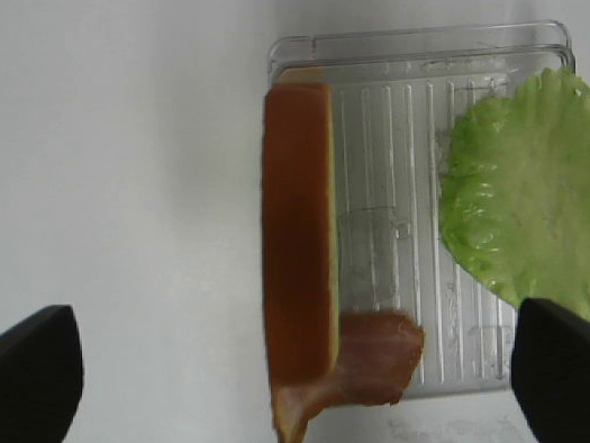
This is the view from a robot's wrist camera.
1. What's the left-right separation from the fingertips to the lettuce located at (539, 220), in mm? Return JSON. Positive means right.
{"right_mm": 117}
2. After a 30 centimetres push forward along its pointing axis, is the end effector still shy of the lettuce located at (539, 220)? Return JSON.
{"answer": false}
